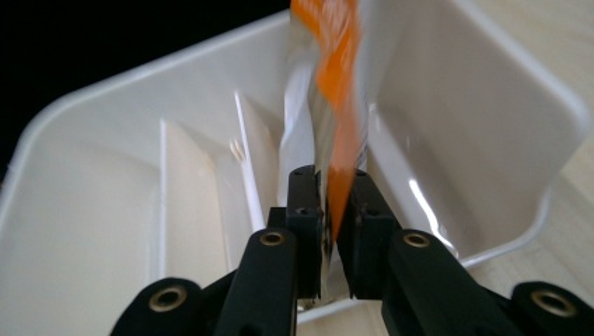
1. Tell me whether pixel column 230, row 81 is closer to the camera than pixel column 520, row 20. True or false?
true
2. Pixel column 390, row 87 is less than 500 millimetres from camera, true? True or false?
true
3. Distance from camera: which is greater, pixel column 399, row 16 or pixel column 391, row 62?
In terms of distance to the camera, between pixel column 399, row 16 and pixel column 391, row 62 the larger belongs to pixel column 391, row 62.
